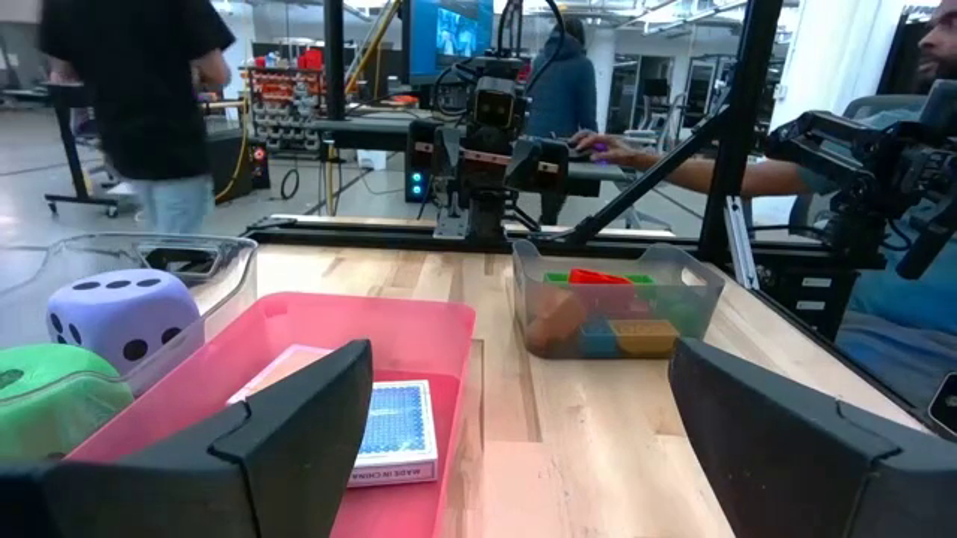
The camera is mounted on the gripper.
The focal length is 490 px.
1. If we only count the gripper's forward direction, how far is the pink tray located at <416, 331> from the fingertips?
In the pointing direction, the distance still to close between the jaws and the pink tray located at <416, 331> is 28.7 centimeters.
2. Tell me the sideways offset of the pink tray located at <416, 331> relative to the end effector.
Compared with the fingertips, the pink tray located at <416, 331> sits off to the side by 6.9 centimeters to the left.
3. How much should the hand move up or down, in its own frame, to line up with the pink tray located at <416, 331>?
For the arm to point straight at the pink tray located at <416, 331>, its up/down shift in the end effector's frame is 13.7 centimeters down.
